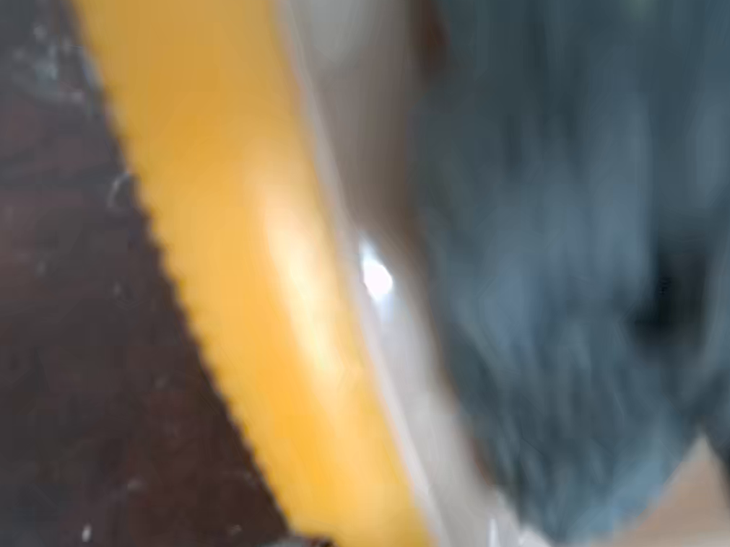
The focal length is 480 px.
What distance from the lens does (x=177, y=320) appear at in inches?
4.52

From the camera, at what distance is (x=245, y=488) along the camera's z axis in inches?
4.71

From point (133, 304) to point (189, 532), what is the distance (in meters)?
0.05

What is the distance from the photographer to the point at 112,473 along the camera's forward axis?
0.11m

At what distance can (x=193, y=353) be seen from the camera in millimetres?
116

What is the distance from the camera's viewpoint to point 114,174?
0.11 meters

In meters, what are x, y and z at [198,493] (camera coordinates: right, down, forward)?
(-0.038, 0.048, 0.117)

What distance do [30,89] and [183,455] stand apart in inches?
3.06

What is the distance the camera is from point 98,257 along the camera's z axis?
0.11 metres

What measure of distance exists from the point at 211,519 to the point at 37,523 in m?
0.03

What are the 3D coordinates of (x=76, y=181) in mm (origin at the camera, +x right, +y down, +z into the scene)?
(-59, -18, 109)

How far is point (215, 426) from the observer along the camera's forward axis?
0.12 meters

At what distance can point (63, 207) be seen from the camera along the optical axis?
109 millimetres

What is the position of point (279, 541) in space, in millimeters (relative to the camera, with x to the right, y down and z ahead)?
(-21, 63, 122)

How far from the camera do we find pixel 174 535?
0.12 metres

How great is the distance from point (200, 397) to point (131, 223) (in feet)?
0.13
